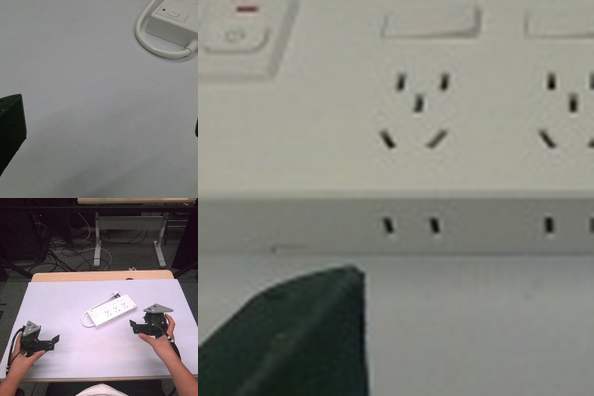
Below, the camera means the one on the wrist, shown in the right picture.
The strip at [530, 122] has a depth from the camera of 23.7 centimeters.
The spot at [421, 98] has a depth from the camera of 25.2 centimeters.
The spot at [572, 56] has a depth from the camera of 25.1 centimeters.
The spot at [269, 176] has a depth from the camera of 24.0 centimeters.
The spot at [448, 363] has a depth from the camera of 21.9 centimeters.
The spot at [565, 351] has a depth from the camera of 21.5 centimeters.
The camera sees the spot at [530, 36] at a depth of 26.0 centimeters.
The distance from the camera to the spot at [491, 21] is 26.7 centimeters.
